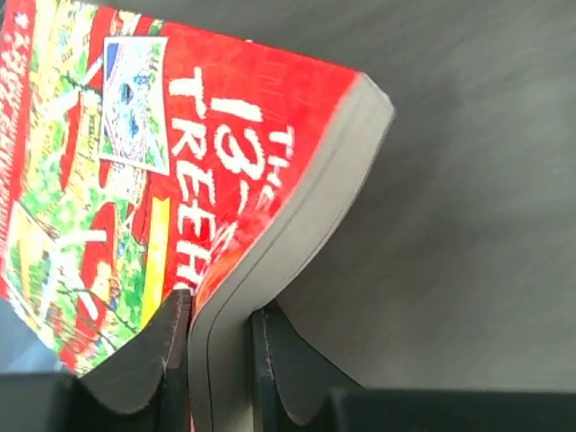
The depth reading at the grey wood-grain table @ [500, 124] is 154 mm.
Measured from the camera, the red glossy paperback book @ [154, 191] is 152 mm away.
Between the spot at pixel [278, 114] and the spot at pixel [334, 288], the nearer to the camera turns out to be the spot at pixel [278, 114].
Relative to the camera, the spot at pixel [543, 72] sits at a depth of 149 mm.
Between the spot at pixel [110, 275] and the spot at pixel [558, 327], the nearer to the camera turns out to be the spot at pixel [558, 327].
